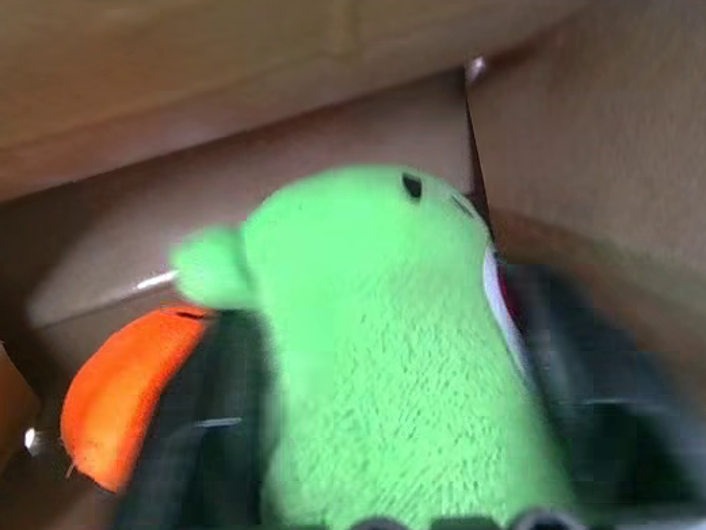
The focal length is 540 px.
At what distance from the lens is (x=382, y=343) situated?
0.080 metres

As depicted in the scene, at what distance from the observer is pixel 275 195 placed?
109 mm

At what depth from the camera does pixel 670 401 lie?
68 mm

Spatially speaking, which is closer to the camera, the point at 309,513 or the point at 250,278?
the point at 309,513

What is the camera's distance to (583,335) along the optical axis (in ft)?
0.262

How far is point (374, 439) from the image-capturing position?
0.073 m

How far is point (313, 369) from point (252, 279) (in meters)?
0.025

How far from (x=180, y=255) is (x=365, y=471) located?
0.058 m

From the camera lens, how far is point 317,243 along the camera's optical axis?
0.303 feet

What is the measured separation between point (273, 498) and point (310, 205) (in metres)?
0.050

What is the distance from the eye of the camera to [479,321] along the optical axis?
8.3cm

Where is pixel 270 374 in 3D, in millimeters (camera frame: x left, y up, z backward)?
(13, -17, -82)

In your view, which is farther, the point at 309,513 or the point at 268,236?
the point at 268,236

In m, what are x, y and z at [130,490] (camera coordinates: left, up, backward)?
(0.027, -0.027, -0.063)

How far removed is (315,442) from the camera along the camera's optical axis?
7.4cm

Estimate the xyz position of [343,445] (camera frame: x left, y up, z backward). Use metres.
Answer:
(0.001, -0.024, -0.073)

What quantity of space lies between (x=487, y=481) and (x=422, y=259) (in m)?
0.035

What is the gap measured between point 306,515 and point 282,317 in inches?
1.19

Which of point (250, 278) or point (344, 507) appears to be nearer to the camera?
point (344, 507)

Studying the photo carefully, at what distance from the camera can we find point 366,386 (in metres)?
0.077
